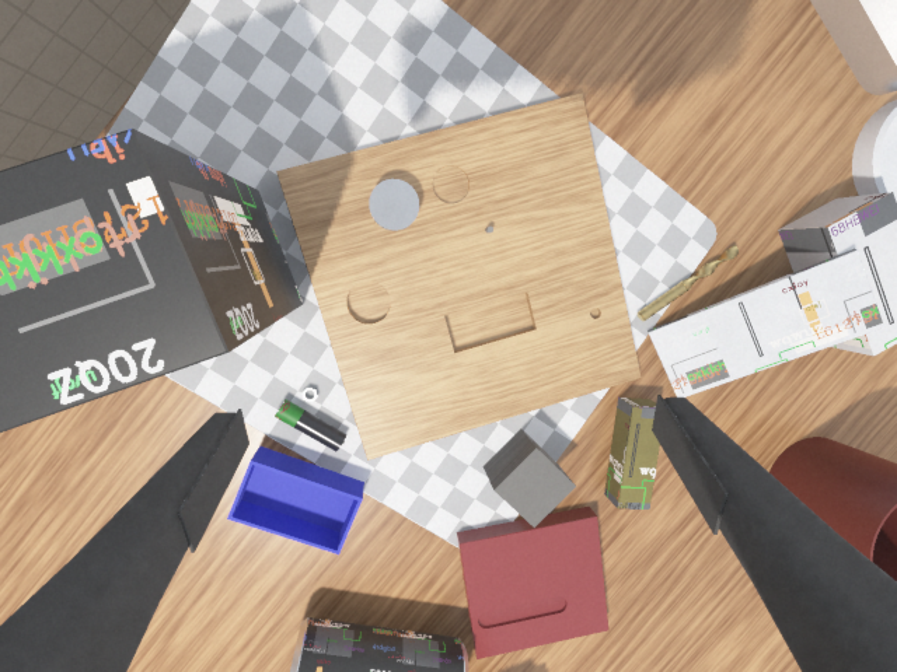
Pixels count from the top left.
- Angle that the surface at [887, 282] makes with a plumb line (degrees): 90 degrees
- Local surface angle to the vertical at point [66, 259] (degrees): 90 degrees
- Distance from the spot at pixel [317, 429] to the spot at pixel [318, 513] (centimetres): 6.9 cm
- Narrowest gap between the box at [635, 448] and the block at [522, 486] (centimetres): 4.1 cm
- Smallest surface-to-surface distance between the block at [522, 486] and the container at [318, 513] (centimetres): 8.9 cm
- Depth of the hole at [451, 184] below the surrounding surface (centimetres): 0.3 cm
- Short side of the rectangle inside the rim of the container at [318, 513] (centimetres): 3.9 cm
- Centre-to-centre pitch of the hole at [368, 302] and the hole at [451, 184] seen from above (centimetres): 9.7 cm
